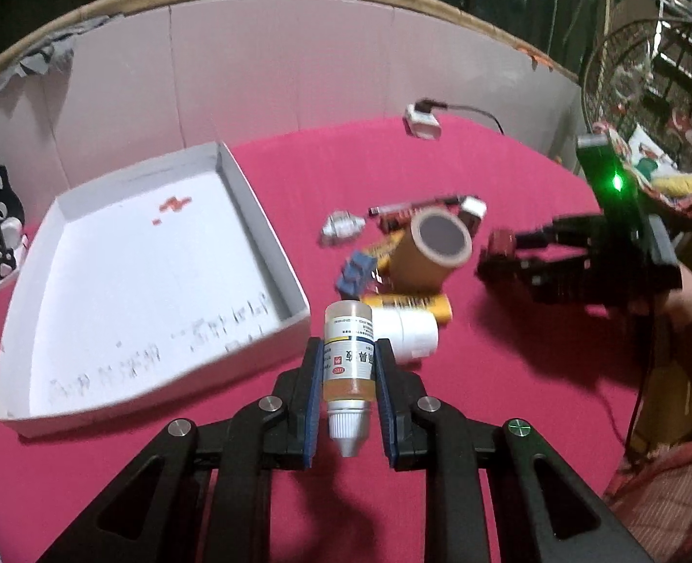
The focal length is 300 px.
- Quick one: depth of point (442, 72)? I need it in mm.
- 536mm
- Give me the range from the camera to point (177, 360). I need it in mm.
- 172mm
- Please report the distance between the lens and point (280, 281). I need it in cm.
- 21.2cm
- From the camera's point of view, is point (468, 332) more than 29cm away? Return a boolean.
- False
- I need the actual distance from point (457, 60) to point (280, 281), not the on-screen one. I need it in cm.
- 68.2cm
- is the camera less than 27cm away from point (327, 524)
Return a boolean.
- True
